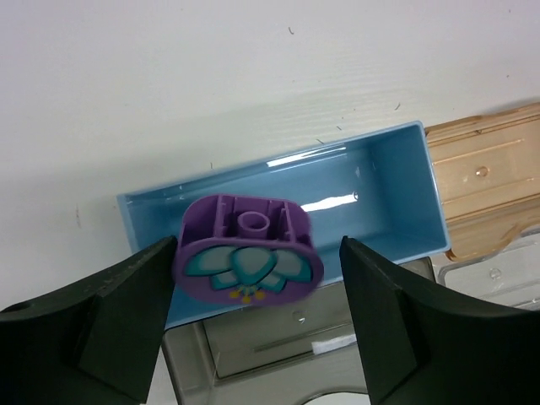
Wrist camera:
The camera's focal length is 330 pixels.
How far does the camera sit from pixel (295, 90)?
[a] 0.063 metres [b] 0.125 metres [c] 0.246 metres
[c] 0.246 metres
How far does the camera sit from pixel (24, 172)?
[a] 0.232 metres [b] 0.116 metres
[a] 0.232 metres
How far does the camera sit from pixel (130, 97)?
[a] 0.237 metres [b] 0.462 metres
[a] 0.237 metres
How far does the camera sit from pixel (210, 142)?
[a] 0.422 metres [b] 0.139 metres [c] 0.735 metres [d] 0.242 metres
[d] 0.242 metres
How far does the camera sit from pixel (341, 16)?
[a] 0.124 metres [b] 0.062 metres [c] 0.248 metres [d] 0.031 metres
[c] 0.248 metres
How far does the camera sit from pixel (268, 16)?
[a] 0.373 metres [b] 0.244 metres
[b] 0.244 metres
